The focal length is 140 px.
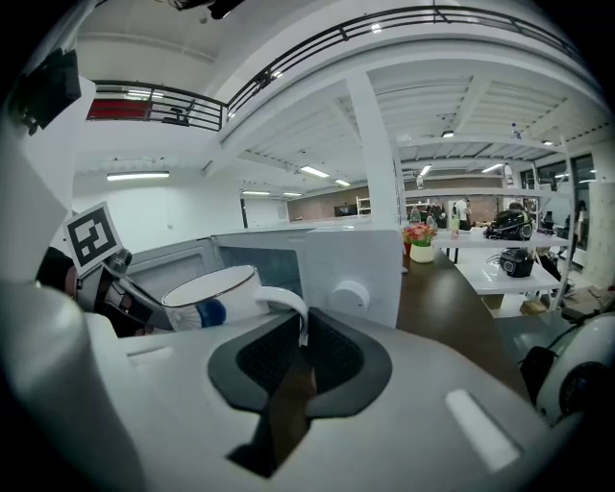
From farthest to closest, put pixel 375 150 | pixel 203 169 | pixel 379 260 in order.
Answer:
1. pixel 203 169
2. pixel 375 150
3. pixel 379 260

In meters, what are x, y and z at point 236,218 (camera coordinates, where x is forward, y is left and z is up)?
(3.581, 1.824, 0.625)

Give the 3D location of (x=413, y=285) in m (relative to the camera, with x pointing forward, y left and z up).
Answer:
(0.413, -0.362, -0.147)

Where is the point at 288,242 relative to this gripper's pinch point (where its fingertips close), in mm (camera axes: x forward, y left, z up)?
(103, 18, 53)

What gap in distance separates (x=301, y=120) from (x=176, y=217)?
118.51 inches

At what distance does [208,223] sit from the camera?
2975 mm

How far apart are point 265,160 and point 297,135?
1017mm

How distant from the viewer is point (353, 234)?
127 millimetres

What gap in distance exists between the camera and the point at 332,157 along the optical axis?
3.310 metres

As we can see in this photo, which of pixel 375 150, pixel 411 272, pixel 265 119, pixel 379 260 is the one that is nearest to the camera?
pixel 379 260

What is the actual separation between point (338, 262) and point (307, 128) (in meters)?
2.657

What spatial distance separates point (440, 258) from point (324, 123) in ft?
7.871

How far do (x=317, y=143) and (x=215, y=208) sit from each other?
8.921 feet

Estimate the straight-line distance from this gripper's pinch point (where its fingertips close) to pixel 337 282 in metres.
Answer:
0.056

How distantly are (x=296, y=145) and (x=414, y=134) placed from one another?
2.325m

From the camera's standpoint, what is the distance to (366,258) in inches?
4.88

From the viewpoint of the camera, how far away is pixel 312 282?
16.6 centimetres

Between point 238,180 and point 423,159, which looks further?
point 238,180

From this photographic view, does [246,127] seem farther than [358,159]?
No

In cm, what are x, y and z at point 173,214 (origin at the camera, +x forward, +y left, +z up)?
(236.5, 275.5, 57.3)

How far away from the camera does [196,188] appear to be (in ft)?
8.911

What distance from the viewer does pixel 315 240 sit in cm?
15.1

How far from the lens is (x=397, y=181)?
0.964 m

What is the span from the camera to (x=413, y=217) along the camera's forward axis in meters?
1.006

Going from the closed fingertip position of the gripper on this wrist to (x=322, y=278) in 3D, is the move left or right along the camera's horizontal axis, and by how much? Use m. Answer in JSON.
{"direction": "right", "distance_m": 0.025}

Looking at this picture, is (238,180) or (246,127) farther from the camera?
(238,180)

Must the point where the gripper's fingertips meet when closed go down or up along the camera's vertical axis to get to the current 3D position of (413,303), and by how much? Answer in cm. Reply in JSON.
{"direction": "down", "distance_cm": 11.6}
